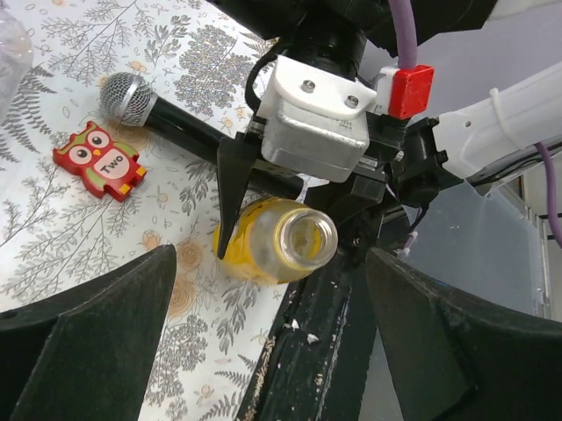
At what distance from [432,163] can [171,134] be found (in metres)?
0.28

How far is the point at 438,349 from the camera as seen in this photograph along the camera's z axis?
85 millimetres

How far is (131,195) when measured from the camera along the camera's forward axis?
1.095 ft

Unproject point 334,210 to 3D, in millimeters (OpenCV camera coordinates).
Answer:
(40, -2, 232)

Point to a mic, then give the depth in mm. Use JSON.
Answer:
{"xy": [132, 95], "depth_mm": 316}

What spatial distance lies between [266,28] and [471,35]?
0.52 m

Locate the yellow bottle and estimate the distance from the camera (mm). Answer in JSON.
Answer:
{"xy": [279, 240], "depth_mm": 166}

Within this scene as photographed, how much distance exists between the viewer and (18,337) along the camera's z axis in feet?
0.19

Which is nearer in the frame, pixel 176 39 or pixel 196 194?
pixel 196 194

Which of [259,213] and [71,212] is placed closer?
[259,213]

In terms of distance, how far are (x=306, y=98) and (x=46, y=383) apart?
4.80 inches

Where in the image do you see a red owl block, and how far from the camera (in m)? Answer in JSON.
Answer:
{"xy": [97, 162], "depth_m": 0.308}

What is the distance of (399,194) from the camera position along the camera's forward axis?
1.394 ft

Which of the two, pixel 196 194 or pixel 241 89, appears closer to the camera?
pixel 196 194

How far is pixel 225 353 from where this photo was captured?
330 mm

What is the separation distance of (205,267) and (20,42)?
267 millimetres

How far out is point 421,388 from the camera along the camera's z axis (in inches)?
3.73

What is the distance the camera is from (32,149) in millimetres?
301

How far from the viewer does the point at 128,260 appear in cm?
31.3

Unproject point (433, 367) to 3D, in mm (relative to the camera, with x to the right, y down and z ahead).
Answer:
(41, 40, 87)
